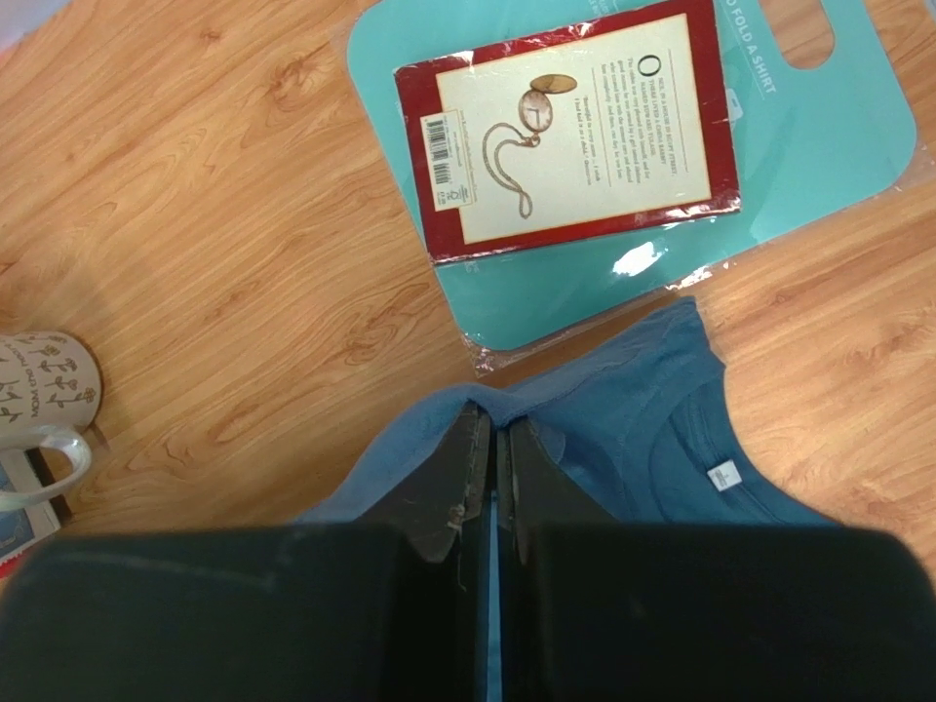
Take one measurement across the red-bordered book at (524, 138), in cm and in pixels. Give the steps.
Actual span ≈ 19.6 cm
Opposite edges: (412, 159), (726, 101)
Apparent span = √((726 - 412)² + (159 - 101)²) = 319 px
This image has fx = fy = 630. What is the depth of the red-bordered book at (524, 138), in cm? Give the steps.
Depth = focal length · actual span / apparent span = 630 · 19.6 / 319 = 38.7 cm
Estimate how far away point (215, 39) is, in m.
0.452
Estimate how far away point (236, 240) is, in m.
0.460
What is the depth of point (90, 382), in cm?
47.6
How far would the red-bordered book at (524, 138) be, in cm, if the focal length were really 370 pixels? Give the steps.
Depth = focal length · actual span / apparent span = 370 · 19.6 / 319 = 22.7 cm
